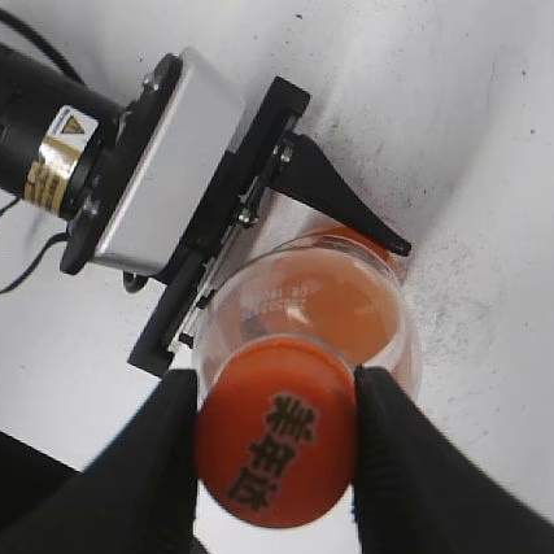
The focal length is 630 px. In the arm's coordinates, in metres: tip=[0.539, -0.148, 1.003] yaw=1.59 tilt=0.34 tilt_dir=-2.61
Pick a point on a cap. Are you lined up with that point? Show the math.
Cap: at (277, 418)
Where the gripper would land: (278, 420)
Offset right in the image ≈ 0.002 m
Offset up in the image ≈ 0.006 m
Image right, in the arm's axes = (cos(yaw), sin(yaw)) = (cos(1.59), sin(1.59)) = (-0.019, 1.000)
Image up, in the arm's axes = (-sin(yaw), cos(yaw)) = (-1.000, -0.019)
Move = offset right × image right + offset up × image up = 0.002 × (-0.019, 1.000) + 0.006 × (-1.000, -0.019) = (-0.006, 0.002) m
Goal = tip + move = (0.539, -0.148) + (-0.006, 0.002) = (0.533, -0.146) m
Length of the move = √((-0.006)² + 0.002²) = 0.006 m
Lined up (within 0.02 m)? 0.006 < 0.02, so yes
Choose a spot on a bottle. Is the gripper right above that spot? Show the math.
Bottle: at (314, 310)
Where the gripper would land: (278, 420)
Offset right in the image ≈ 0.004 m
Offset up in the image ≈ 0.017 m
Image right, in the arm's axes = (cos(yaw), sin(yaw)) = (cos(1.59), sin(1.59)) = (-0.019, 1.000)
Image up, in the arm's axes = (-sin(yaw), cos(yaw)) = (-1.000, -0.019)
Move = offset right × image right + offset up × image up = 0.004 × (-0.019, 1.000) + 0.017 × (-1.000, -0.019) = (-0.017, 0.004) m
Goal = tip + move = (0.539, -0.148) + (-0.017, 0.004) = (0.522, -0.144) m
Length of the move = √((-0.017)² + 0.004²) = 0.017 m
Lined up (within 0.02 m)? 0.017 < 0.02, so yes
